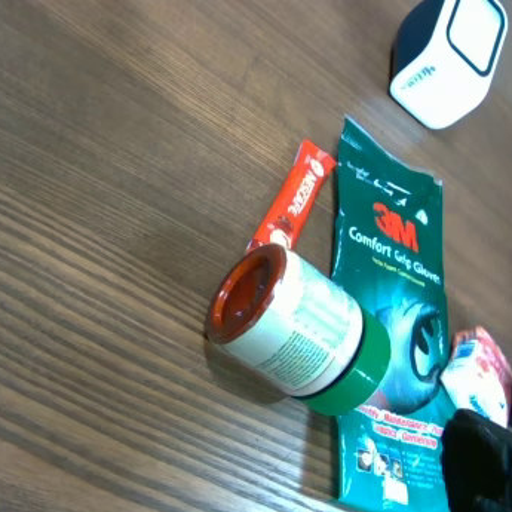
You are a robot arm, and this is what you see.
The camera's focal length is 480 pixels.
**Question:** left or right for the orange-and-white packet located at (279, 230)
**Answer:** right

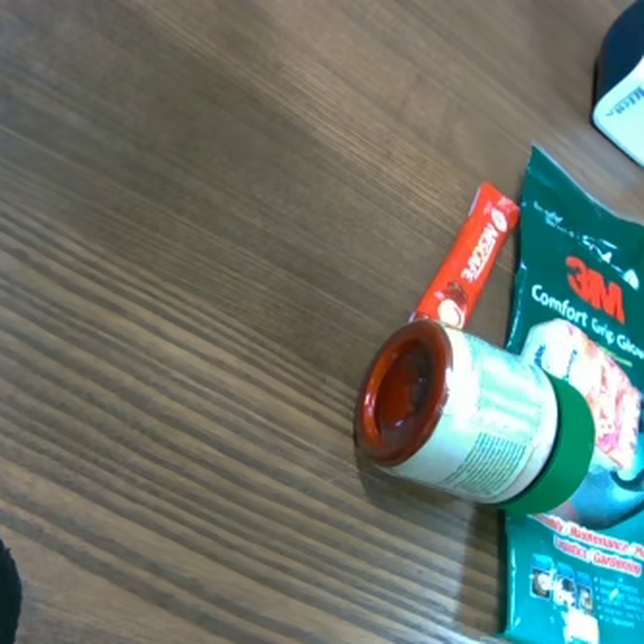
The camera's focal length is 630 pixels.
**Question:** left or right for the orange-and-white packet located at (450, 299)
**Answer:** right

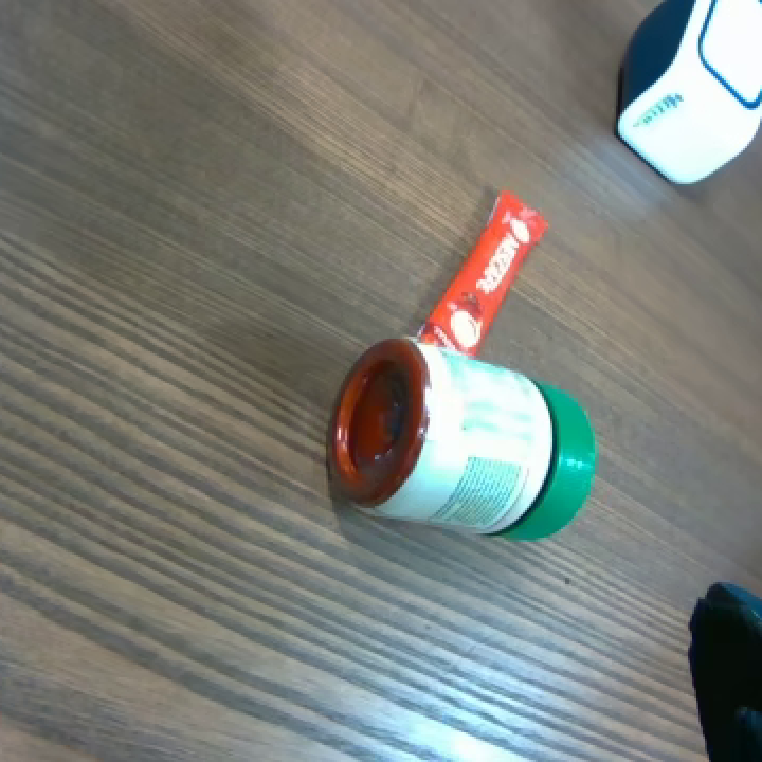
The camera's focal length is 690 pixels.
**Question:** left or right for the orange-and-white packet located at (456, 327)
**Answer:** right

